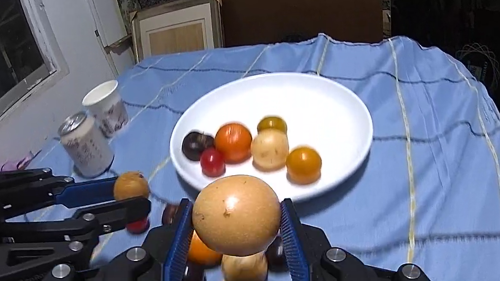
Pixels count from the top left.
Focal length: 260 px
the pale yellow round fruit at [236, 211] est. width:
3.8 cm.
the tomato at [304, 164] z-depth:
25.3 cm.
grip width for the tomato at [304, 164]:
3.6 cm.
